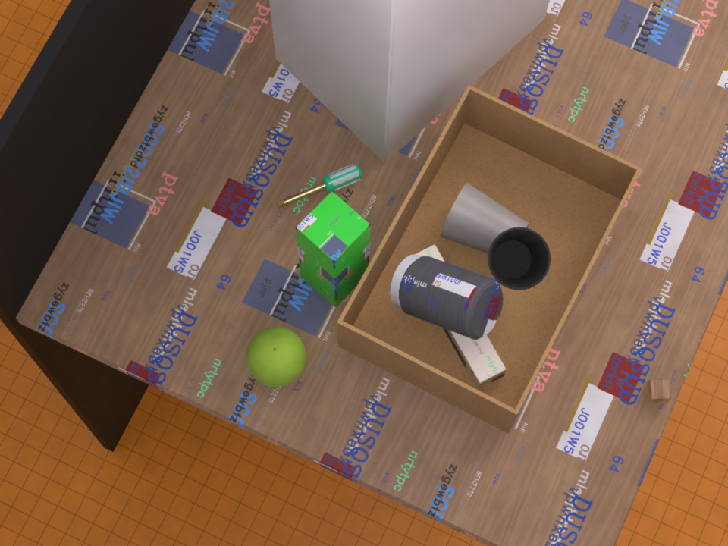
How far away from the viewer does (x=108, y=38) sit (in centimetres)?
197.9

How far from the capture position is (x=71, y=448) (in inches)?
118.02

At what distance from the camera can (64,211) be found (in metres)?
2.11

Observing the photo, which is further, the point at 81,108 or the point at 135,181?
the point at 135,181

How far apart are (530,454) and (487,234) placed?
0.987 feet

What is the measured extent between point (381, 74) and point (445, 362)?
16.44 inches

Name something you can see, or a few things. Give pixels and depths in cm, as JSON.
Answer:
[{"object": "jar", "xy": [447, 296], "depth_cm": 197.0}]

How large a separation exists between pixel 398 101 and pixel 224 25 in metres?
0.37

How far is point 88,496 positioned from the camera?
9.744 feet

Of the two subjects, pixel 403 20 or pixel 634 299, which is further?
pixel 634 299

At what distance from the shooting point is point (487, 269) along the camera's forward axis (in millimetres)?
2131

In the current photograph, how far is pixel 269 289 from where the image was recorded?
212.4cm

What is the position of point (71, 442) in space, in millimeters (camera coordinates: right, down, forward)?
(-572, 331, 3001)

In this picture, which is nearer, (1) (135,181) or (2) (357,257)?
(2) (357,257)

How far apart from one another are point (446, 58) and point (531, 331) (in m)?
0.39

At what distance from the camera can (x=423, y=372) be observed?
2.00 m

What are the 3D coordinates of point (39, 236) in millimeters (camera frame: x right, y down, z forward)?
(-436, -48, 2057)

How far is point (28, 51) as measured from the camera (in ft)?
10.67
